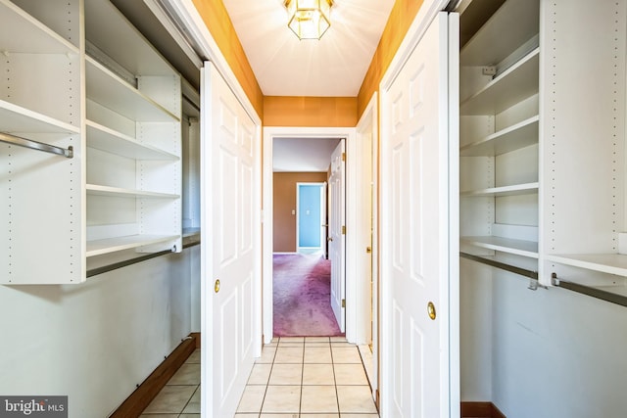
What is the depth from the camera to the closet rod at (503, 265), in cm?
109.0
